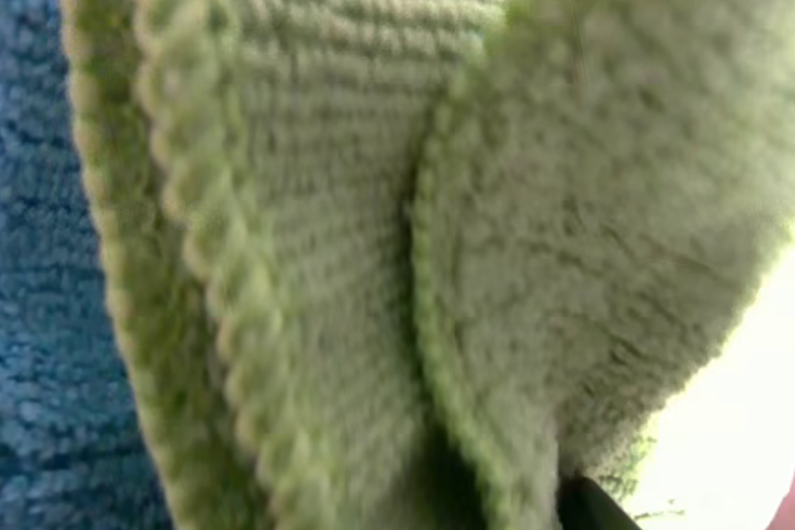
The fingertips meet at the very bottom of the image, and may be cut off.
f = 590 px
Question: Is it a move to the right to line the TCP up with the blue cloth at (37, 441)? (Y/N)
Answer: N

